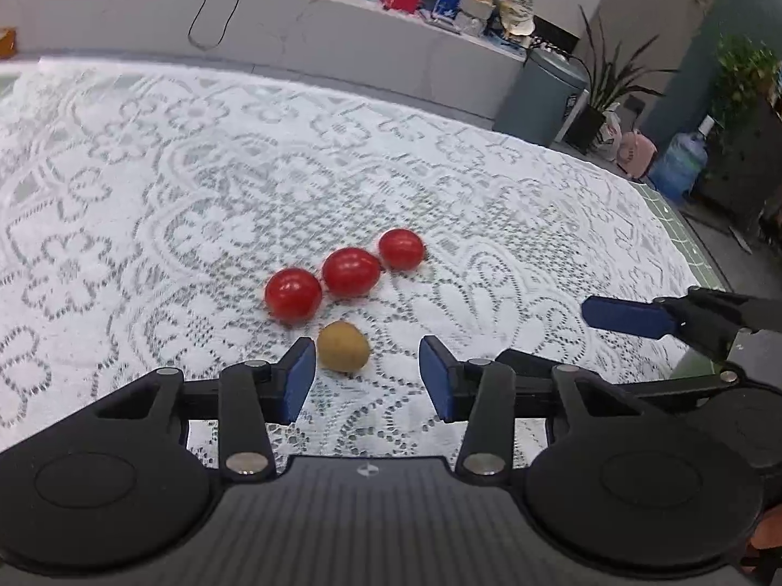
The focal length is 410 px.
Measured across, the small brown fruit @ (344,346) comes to 2.9 cm.
